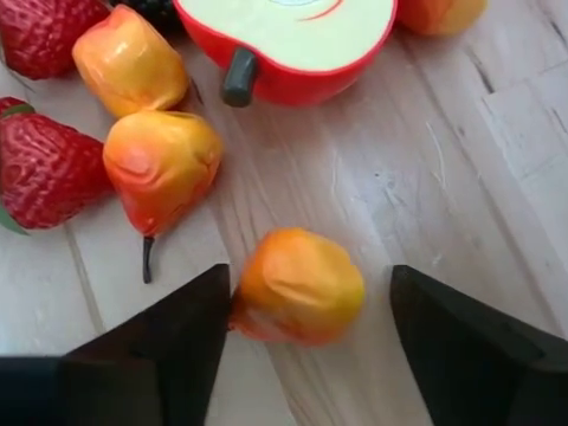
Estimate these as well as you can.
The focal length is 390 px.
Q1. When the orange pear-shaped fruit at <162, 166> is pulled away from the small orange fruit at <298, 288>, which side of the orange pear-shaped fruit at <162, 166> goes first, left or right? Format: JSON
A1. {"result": "left"}

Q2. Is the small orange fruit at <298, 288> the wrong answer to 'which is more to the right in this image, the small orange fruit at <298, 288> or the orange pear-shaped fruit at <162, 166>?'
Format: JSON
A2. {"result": "no"}

